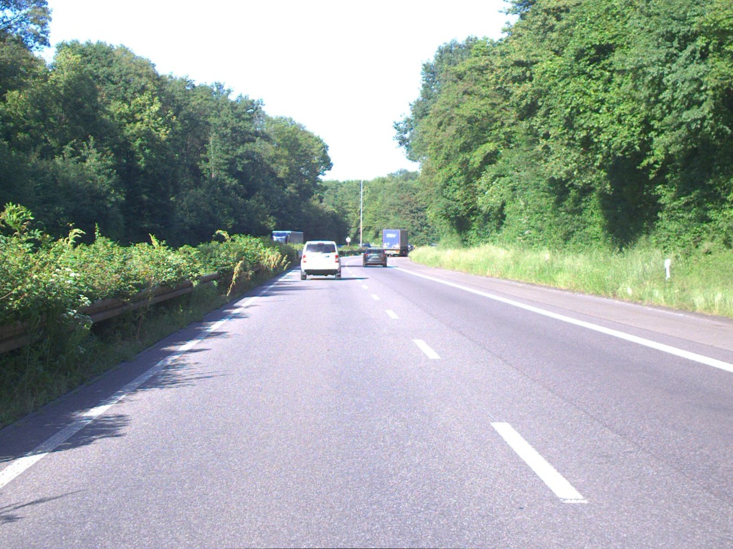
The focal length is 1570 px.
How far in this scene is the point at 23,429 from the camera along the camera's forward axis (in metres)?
12.5

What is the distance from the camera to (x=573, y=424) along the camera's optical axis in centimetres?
1323

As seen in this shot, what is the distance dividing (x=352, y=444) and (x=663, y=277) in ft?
96.6

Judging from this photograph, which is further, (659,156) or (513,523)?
(659,156)

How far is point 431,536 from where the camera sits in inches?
320

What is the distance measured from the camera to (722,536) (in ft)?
27.2

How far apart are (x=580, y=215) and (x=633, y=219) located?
36.0 ft

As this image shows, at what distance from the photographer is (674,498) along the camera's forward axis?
9361 millimetres

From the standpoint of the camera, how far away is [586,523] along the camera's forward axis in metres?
8.57

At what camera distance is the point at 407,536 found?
8081 mm

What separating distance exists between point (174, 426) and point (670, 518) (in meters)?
5.30

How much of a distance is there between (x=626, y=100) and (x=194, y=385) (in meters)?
37.5

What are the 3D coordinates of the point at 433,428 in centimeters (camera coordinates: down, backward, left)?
(125, -1280, -54)

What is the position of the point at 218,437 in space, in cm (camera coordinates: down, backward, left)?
(127, -1225, 116)

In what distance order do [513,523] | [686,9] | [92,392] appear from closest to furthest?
[513,523] → [92,392] → [686,9]

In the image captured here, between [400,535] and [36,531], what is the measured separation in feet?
6.22

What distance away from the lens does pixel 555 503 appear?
917 cm

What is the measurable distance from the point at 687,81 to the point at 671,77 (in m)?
0.94

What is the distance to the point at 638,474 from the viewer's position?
10.3 meters

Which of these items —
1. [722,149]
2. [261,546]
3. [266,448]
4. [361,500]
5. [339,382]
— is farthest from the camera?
[722,149]

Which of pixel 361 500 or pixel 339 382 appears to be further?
pixel 339 382

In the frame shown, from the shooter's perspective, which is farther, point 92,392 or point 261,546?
point 92,392

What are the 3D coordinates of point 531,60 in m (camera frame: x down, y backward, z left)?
(-9.45, -69.70, -7.30)
